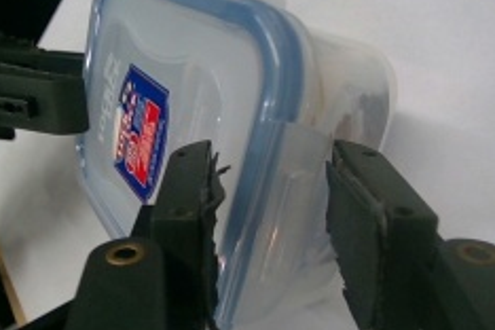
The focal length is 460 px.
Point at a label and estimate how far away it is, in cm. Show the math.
Position in the image: (142, 108)
Endpoints: (137, 193), (146, 75)
Apparent size = √((146 − 137)² + (193 − 75)²) = 118 px
Physical size ≈ 4.2 cm
Distance from the camera = focal length × physical size / apparent size = 460 × 4.2 / 118 = 16.4 cm
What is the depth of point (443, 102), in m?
0.145
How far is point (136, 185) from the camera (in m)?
0.164
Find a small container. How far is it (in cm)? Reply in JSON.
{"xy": [210, 68], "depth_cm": 11.6}
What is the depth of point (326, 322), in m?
0.147
